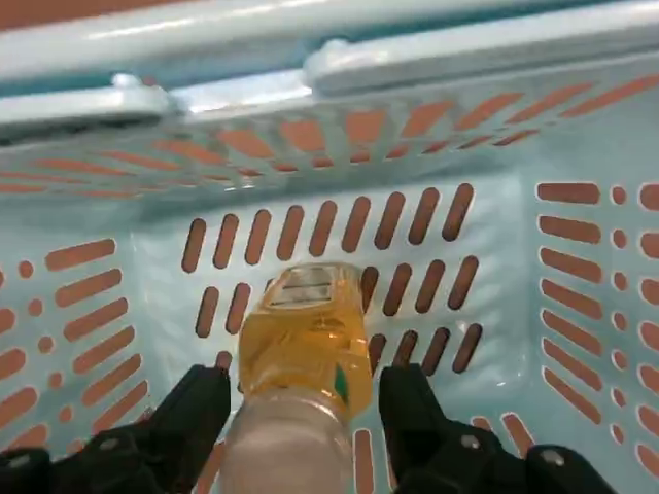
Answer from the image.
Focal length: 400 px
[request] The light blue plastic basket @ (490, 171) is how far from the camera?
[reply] 9.8 inches
